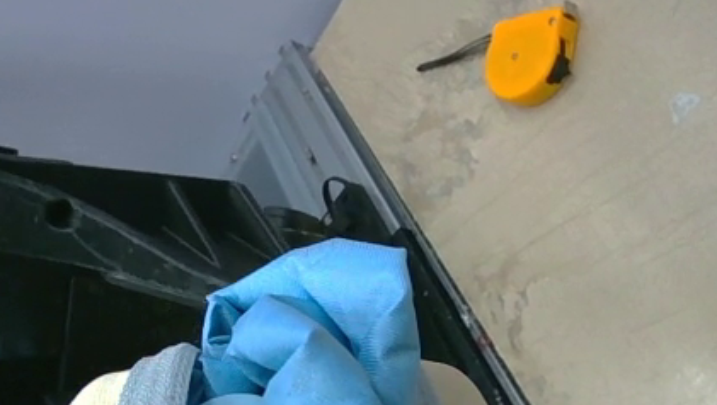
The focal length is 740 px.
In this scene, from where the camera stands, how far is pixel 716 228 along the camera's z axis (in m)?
0.40

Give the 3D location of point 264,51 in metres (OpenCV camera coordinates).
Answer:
(-0.093, -0.146, 0.735)

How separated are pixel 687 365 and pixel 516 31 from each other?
0.23m

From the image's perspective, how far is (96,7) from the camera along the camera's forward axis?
64.0cm

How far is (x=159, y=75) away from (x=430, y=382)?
0.66 metres

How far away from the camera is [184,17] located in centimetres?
68.0

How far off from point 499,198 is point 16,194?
37.0cm

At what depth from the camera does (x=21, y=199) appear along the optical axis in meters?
0.19

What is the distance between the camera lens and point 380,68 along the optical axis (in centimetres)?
63.5

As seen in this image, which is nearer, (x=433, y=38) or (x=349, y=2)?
(x=433, y=38)

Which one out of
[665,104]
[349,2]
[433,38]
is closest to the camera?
[665,104]

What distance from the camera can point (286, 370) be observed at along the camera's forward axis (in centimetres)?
8.2

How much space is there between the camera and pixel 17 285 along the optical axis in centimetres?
20.6

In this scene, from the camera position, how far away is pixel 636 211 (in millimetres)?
431

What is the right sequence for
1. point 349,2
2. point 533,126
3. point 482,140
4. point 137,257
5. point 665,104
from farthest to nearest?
point 349,2
point 482,140
point 533,126
point 665,104
point 137,257

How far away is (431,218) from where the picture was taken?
1.816ft

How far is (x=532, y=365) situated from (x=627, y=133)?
14.8 centimetres

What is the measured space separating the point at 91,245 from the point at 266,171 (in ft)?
1.79

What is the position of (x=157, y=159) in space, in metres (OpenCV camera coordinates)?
(-0.214, -0.046, 0.775)

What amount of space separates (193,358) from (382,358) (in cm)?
2.5

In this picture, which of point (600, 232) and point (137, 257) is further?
point (600, 232)

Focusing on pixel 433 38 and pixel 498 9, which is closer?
pixel 498 9

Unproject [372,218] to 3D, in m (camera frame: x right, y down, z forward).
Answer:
(0.009, 0.014, 0.593)
